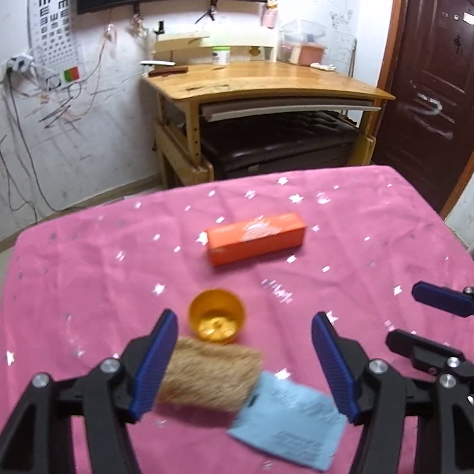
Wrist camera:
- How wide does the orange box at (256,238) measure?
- Around 3.4 centimetres
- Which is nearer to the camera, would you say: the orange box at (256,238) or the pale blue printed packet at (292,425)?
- The pale blue printed packet
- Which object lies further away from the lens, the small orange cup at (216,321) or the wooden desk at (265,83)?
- The wooden desk
